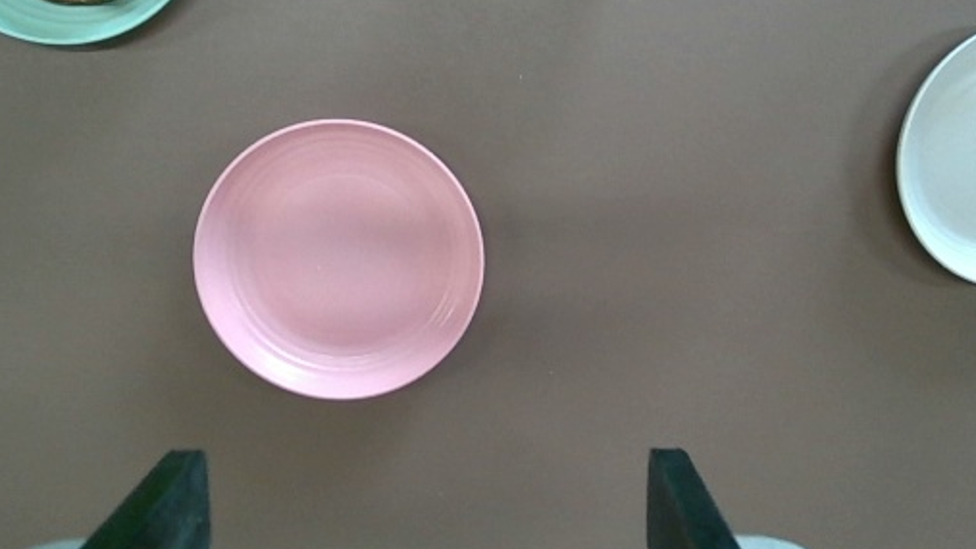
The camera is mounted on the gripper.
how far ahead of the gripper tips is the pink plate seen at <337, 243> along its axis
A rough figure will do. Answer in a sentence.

The remaining forward travel before the fingers are even with the pink plate seen at <337, 243> is 37 centimeters.

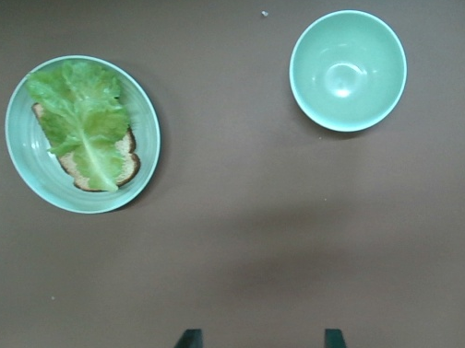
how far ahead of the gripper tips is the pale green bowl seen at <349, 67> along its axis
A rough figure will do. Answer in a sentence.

The remaining forward travel before the fingers are even with the pale green bowl seen at <349, 67> is 30 centimeters.

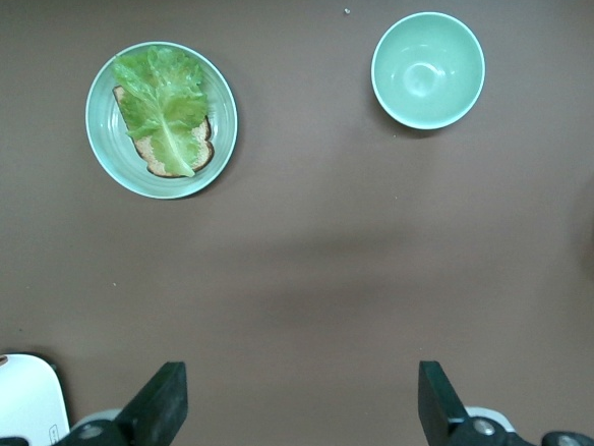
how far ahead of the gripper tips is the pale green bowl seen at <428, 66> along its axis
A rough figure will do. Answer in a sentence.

The remaining forward travel before the fingers are even with the pale green bowl seen at <428, 66> is 35 centimeters.

